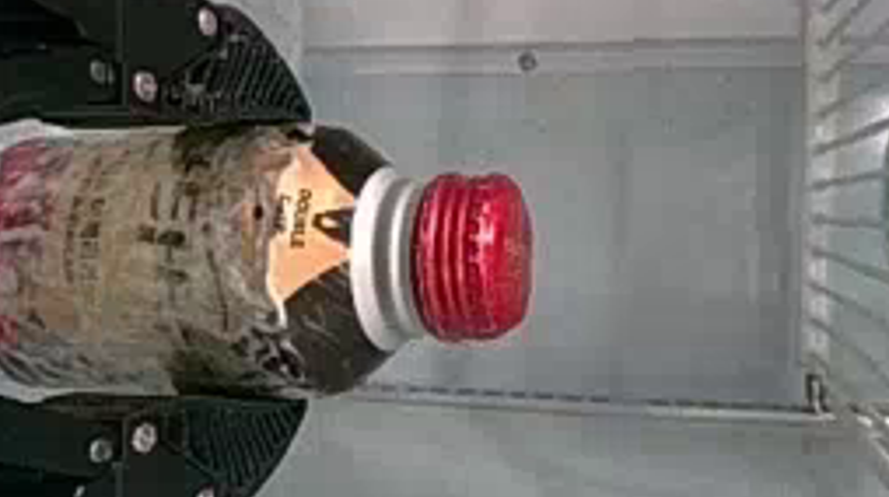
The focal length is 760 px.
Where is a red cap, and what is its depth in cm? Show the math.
Location: (470, 239)
Endpoints: (472, 180), (472, 337)
Span in pixels = 337 - 180 = 157 px
Actual span ≈ 3.5 cm
Distance from the camera = focal length * actual span / span in pixels = 760 * 3.5 / 157 = 16.9 cm
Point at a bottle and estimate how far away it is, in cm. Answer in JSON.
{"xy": [204, 260], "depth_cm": 16.3}
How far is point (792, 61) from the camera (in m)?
0.389
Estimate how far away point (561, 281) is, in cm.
41.6
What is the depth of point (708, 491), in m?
0.276
